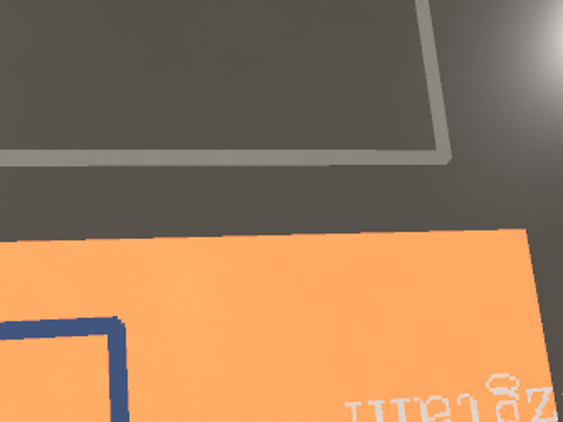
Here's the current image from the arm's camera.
Q: So how far away from us is the surface at (505, 59) in this picture?
A: The camera is separated from the surface at (505, 59) by 19.7 cm.
Q: Distance of the surface at (202, 231) from the lens?
A: In this image, the depth of the surface at (202, 231) is roughly 16.7 cm.
Q: Give me the depth of the surface at (86, 256).
A: The camera sees the surface at (86, 256) at a depth of 15.9 cm.
Q: does the surface at (375, 91) exceed 31 cm in distance from the camera
A: No
Q: The surface at (52, 402) is how far from the camera?
A: The depth of the surface at (52, 402) is 15.0 cm.
Q: Let me know the depth of the surface at (210, 27).
A: The distance between the lens and the surface at (210, 27) is 18.0 cm.
